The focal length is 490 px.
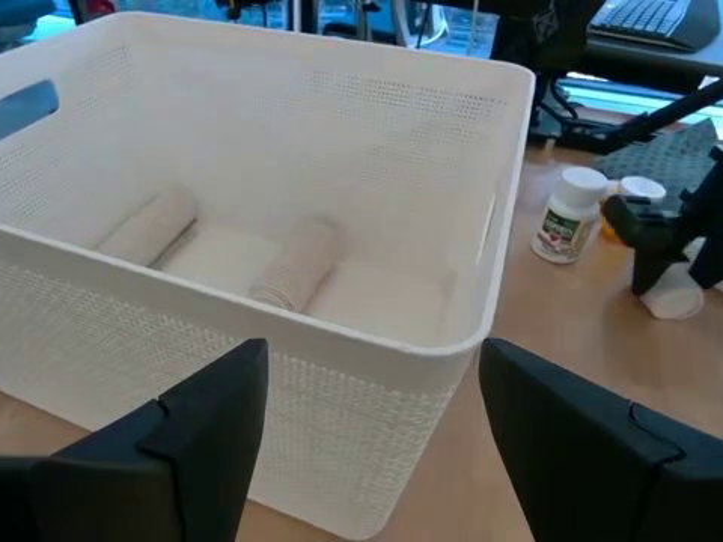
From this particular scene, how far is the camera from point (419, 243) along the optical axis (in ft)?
1.57

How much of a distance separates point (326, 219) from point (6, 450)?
333mm

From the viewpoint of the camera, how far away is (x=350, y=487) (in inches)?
10.14

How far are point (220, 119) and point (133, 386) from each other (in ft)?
0.95

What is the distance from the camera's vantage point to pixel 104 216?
45.2 cm

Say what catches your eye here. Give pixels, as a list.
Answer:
- white bin (283, 301)

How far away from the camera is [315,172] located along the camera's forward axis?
0.47 metres

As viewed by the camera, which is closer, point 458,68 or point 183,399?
point 183,399

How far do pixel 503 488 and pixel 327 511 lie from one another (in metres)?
0.14

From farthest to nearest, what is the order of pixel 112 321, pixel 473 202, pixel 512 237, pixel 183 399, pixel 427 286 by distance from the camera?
pixel 512 237 > pixel 427 286 > pixel 473 202 > pixel 112 321 > pixel 183 399

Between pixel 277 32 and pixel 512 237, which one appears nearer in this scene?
pixel 277 32

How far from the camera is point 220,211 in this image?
52.7 cm

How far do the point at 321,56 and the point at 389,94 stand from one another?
6.4cm

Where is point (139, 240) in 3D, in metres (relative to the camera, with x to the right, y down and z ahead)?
(-0.218, -0.030, 0.460)

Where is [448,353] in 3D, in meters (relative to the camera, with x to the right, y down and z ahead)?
(0.027, 0.026, 0.159)

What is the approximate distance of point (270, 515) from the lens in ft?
1.05

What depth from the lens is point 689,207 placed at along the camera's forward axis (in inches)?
17.53

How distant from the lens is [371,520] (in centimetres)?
28.6
